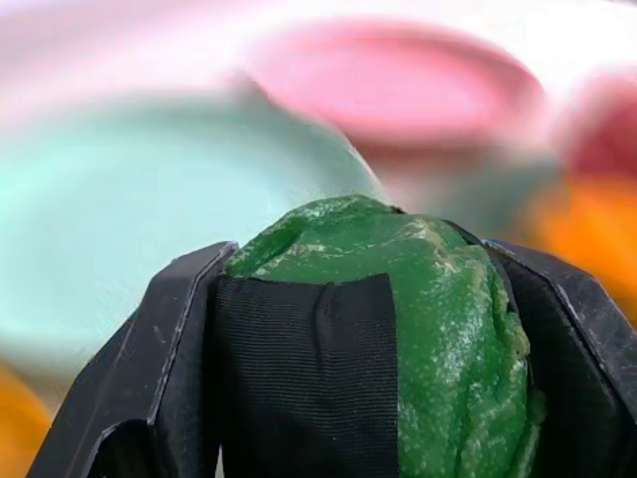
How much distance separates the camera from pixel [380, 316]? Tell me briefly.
0.068 metres.

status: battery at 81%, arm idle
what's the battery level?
81%

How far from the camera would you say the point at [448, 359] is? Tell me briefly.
Approximately 0.064 metres.

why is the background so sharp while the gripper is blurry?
It's the other way round: the background is blurry and the gripper is fairly sharp.

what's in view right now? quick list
A lumpy object between two dark gripper fingers, with blurry round dish-like shapes and some orange patches behind it.

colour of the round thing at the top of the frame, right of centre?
pink

